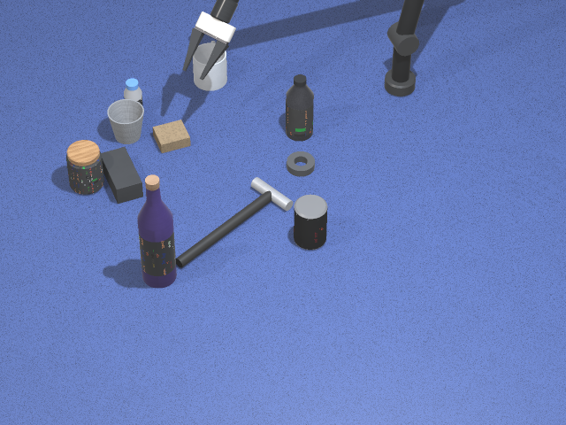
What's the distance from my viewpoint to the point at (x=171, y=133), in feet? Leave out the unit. 12.9
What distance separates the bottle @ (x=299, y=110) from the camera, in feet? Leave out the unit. 12.7
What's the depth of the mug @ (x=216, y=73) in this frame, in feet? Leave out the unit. 13.2
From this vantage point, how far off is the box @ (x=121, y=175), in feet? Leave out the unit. 12.5
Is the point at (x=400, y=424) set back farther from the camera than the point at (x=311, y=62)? nope
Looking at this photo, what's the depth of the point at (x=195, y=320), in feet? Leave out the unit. 11.7
